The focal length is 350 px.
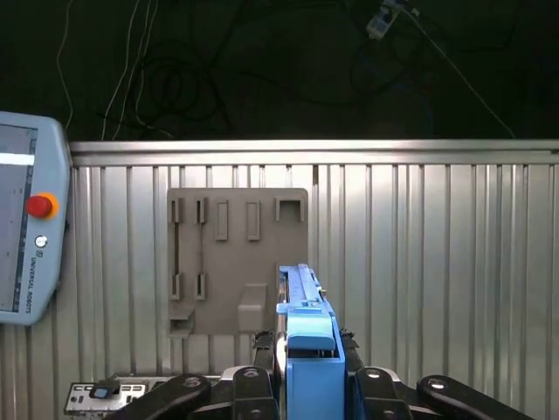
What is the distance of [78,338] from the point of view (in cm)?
52.0

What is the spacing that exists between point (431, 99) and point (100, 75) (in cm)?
128.7

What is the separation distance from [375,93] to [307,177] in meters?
0.954

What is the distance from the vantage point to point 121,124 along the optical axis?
1.339 metres

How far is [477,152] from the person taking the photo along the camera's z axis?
0.513 meters

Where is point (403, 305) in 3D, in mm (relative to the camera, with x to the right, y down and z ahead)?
(187, 138, 520)

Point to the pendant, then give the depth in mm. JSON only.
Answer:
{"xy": [26, 227], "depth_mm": 480}

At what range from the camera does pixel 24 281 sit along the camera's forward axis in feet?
1.574

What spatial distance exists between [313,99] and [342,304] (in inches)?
38.49

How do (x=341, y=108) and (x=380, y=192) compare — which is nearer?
(x=380, y=192)

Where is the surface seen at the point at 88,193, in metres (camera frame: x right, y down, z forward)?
(-0.285, -0.030, 0.512)

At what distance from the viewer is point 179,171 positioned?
0.515m

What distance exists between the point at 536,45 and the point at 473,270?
1.289 metres

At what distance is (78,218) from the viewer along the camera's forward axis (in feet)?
1.690

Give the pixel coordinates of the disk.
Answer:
(301, 293)

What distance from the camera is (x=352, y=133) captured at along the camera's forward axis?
4.346 feet

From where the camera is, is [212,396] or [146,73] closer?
[212,396]

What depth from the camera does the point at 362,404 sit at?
9.9 centimetres

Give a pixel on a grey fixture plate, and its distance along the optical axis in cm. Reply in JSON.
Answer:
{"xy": [231, 254], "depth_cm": 50.8}

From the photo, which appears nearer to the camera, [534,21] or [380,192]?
[380,192]

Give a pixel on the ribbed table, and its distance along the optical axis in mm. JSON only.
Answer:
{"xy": [437, 263], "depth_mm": 519}
